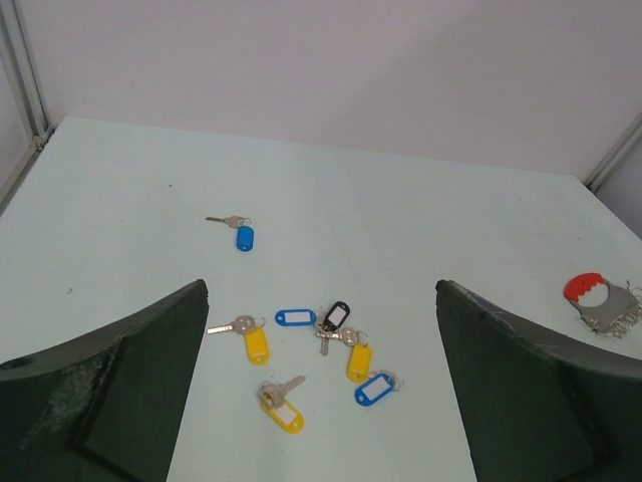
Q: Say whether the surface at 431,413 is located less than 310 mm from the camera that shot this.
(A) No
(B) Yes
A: (A)
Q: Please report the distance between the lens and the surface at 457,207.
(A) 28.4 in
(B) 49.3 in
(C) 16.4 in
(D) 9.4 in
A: (A)
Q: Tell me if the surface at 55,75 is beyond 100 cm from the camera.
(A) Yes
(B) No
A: (B)
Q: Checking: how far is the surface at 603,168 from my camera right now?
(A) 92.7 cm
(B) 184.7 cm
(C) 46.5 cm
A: (A)
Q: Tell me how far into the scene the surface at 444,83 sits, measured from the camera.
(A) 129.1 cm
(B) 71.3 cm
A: (B)
